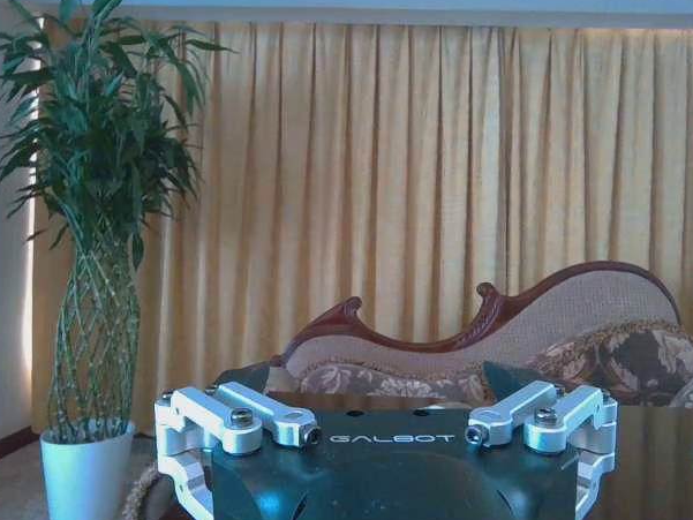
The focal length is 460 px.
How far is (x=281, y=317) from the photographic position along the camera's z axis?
2.44 m

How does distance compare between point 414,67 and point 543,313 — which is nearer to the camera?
point 543,313

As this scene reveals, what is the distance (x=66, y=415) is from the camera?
1.76m

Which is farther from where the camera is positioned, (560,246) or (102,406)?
(560,246)

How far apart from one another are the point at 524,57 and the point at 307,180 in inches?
52.67

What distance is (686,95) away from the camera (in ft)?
7.78

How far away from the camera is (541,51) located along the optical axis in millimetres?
2408

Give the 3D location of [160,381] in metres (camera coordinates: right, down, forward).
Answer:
(-0.975, 0.637, 2.384)

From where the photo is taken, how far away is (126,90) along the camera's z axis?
6.637 feet

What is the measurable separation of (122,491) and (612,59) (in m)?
3.12

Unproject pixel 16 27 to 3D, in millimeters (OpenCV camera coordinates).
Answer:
(-1666, -1178, 2323)

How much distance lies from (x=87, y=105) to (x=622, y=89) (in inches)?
100.83

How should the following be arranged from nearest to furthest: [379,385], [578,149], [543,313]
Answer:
[379,385], [543,313], [578,149]

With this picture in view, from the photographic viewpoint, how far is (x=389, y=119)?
241.5 cm

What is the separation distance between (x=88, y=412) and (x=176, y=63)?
1526mm

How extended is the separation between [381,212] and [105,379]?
1500 millimetres

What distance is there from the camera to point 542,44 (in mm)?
2411

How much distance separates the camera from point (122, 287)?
182.8 cm

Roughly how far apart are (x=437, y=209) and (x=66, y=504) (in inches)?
80.49

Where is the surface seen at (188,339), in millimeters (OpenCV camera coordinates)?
(-841, 425, 2423)

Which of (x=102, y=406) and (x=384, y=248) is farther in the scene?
(x=384, y=248)

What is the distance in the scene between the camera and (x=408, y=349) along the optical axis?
6.042 feet

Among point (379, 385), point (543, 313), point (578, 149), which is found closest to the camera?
point (379, 385)
